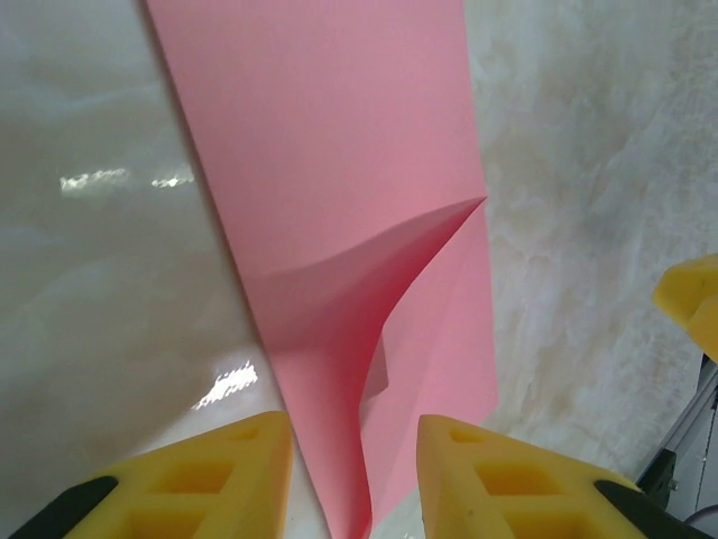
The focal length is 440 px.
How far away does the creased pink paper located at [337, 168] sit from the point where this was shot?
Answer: 0.114 meters
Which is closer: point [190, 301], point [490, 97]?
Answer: point [190, 301]
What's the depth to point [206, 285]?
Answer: 0.098 meters
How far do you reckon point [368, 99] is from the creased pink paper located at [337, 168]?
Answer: 0.021 meters
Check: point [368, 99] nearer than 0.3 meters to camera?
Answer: yes
